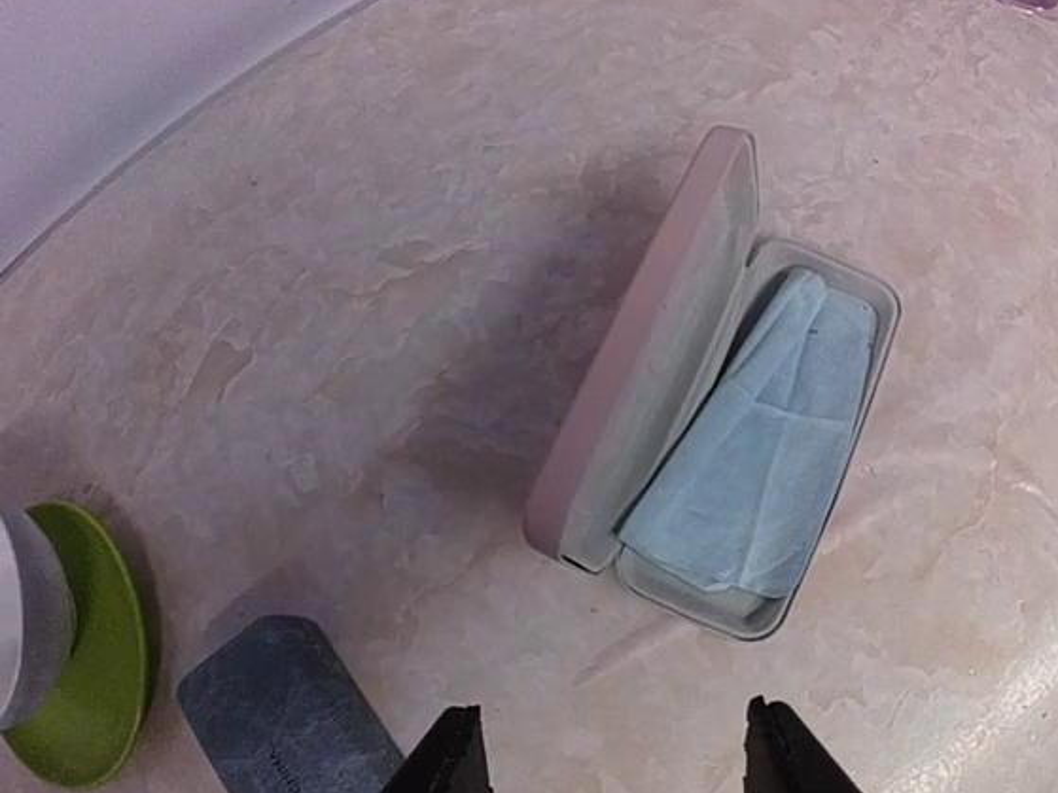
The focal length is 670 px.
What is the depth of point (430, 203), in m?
0.314
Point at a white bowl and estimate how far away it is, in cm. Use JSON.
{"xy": [35, 559], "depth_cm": 21.6}
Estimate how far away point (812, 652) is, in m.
0.242
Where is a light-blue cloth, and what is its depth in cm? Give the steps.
Pixel: (729, 515)
Endpoints: (709, 400), (838, 486)
Size in the image = sqrt((838 - 709)^2 + (486 - 400)^2) = 155 px
Physical size: about 6.1 cm
Distance = focal length * physical size / size in the image = 670 * 6.1 / 155 = 26.4 cm
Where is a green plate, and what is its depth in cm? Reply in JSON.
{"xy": [78, 739], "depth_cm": 23.5}
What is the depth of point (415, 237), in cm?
30.8
